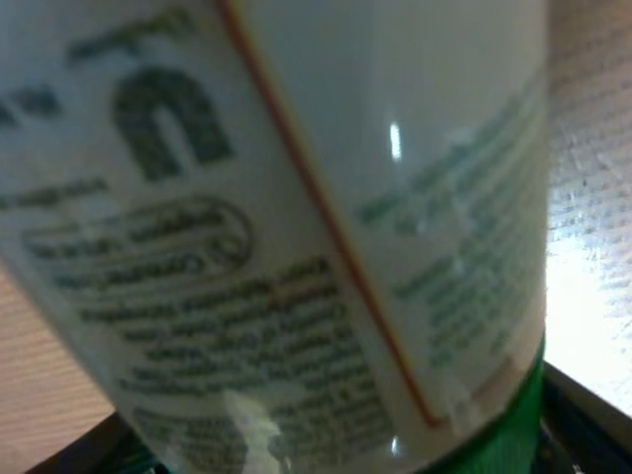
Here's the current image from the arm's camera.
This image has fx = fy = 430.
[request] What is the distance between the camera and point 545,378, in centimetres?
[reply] 7.5 cm
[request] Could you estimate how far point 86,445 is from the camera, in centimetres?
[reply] 6.5 cm
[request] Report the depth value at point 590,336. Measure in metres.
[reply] 0.111 m
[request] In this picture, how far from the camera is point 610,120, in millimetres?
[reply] 80 mm
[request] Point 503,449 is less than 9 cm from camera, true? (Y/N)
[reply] Y
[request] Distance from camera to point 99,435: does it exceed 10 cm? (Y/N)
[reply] N
